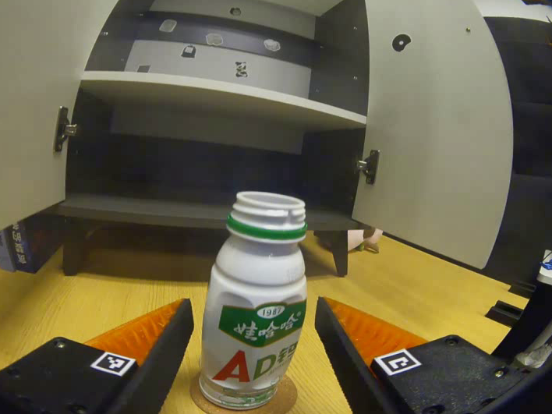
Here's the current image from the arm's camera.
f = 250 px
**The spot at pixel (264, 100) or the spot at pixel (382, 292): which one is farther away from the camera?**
the spot at pixel (382, 292)

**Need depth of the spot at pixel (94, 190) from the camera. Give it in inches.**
~14.6 in

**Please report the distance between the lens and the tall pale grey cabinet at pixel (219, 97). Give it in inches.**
~13.7 in

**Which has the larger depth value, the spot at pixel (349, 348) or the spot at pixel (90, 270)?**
the spot at pixel (90, 270)

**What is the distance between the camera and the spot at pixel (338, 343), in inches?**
~4.0 in

